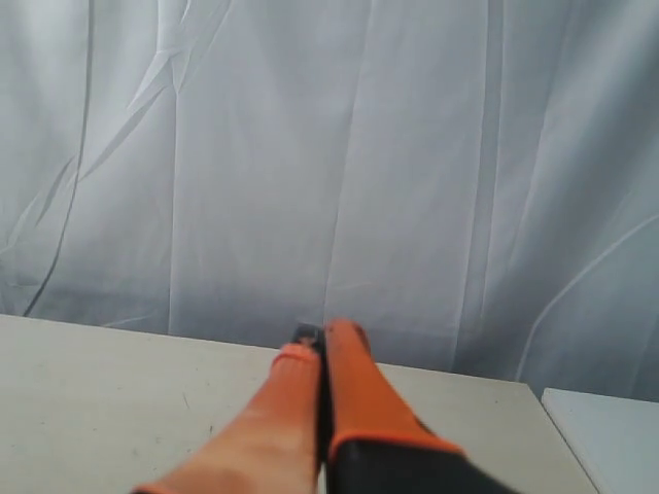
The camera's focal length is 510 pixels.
How far back from the lens is the spot at pixel [343, 74]?
A. 50.2 in B. 14.8 in C. 92.5 in D. 27.2 in
D. 27.2 in

camera to the spot at pixel [394, 100] distance pls
A. 19.2 in B. 27.7 in
B. 27.7 in

Estimate the distance that separates the spot at pixel [394, 100] and the spot at pixel [343, 74].
A. 0.4 in B. 3.1 in C. 1.6 in D. 0.8 in
B. 3.1 in

